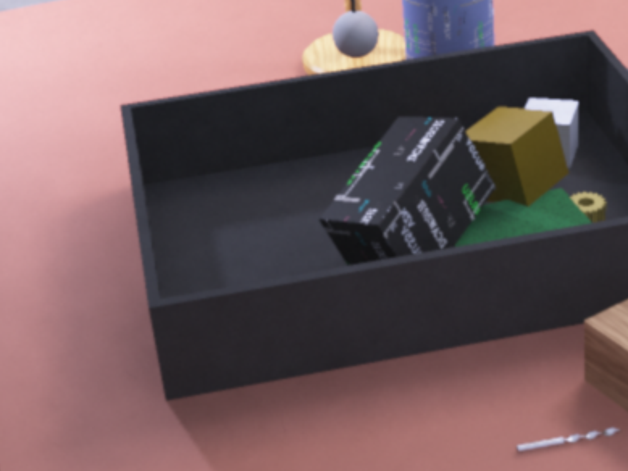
If I drew a straight line from the ball located at 355,34 to point 475,181, how long would it be? No need to be exact. Use a full sentence.
The ball located at 355,34 and point 475,181 sit about 23 cm from each other.
What distance is the ball located at 355,34 from the camera at? No need to be exact. Use a full sentence.
The depth of the ball located at 355,34 is 122 cm.
Verify: point 41,405 has smaller depth from the camera than point 157,158.
yes
How far off is point 99,234 from point 522,150? No need to be exact. Use a full sentence.
The real-world distance between point 522,150 and point 99,234 is approximately 34 cm.
What distance separates point 514,142 from the camera? No need to be exact. Use a full sentence.
Point 514,142 has a depth from the camera of 105 cm.
